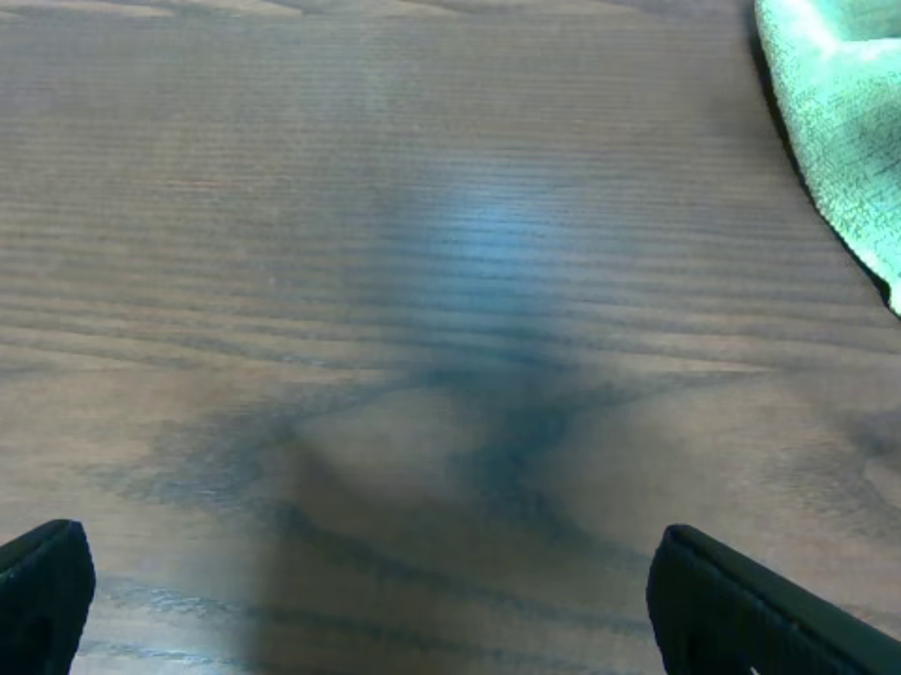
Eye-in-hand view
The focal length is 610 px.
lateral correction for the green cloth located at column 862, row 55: right
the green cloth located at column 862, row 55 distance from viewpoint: 25 centimetres
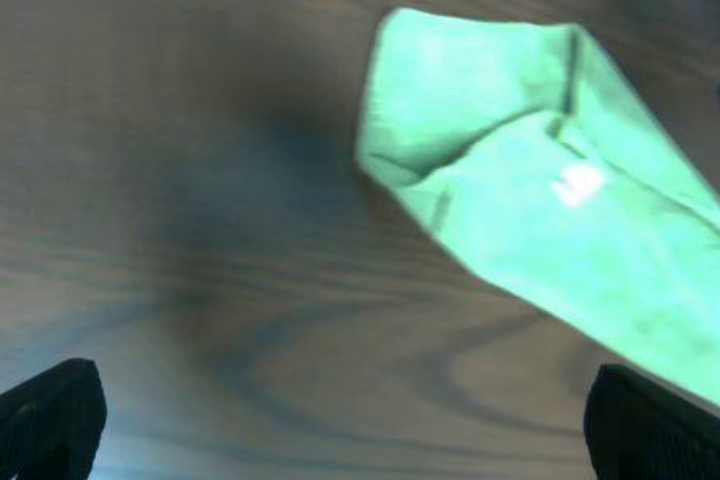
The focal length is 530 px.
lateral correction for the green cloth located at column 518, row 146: right
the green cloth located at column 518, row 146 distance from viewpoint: 34 centimetres
